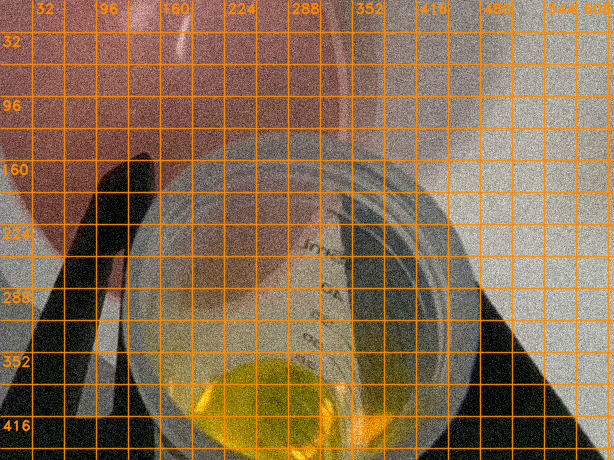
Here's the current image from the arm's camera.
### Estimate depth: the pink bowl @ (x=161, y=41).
298 millimetres

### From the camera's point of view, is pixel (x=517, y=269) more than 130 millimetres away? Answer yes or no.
yes

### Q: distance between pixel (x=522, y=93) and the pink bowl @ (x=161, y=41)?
136 millimetres

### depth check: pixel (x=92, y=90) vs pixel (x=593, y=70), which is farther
pixel (x=92, y=90)

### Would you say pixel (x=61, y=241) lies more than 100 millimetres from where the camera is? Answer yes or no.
yes

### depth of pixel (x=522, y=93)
264 millimetres

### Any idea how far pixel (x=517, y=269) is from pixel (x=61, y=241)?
163 millimetres

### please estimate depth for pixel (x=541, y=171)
268 millimetres

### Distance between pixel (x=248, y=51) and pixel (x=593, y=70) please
117 millimetres

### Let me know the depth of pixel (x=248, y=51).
287 millimetres

